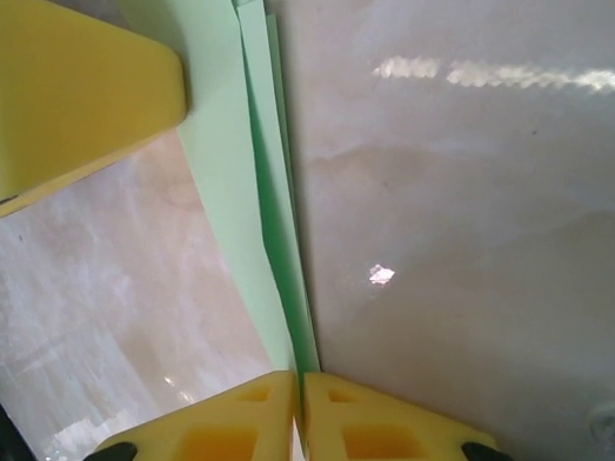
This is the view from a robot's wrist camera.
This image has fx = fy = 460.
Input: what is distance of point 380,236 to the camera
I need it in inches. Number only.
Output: 2.8
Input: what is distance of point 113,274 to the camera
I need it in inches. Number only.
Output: 5.5
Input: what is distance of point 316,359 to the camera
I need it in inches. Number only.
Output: 3.4
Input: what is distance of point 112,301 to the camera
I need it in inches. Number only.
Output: 5.8
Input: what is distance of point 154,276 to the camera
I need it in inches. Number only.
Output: 4.8
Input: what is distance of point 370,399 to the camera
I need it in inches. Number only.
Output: 3.0
